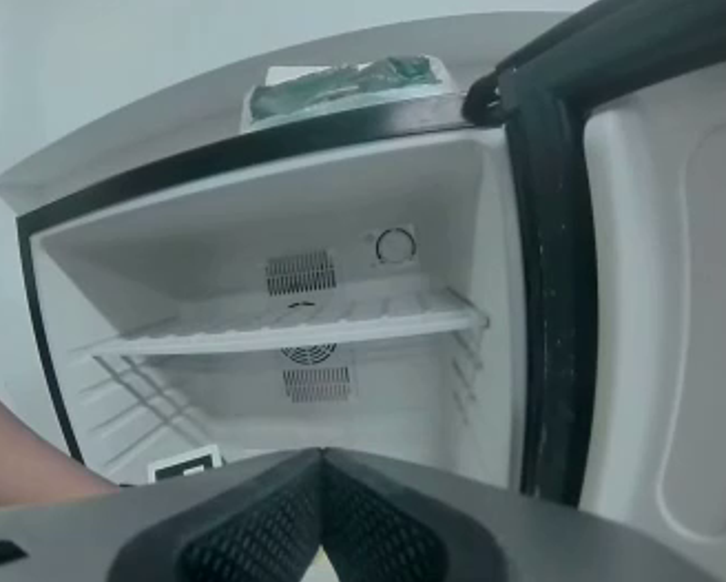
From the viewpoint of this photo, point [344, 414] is 437 mm away.
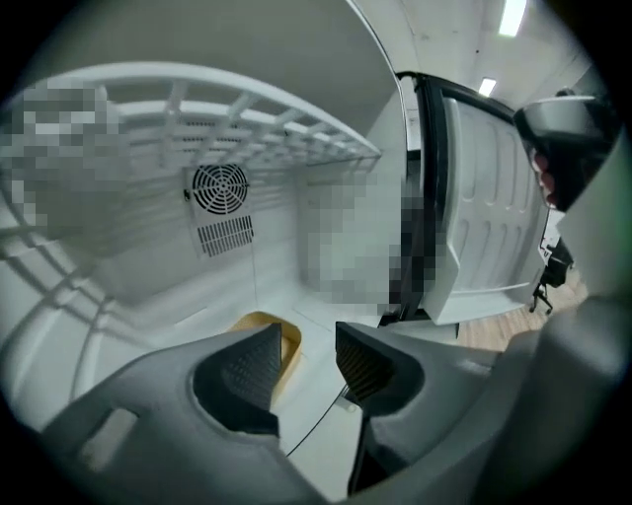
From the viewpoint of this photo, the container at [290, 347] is 209 mm away.
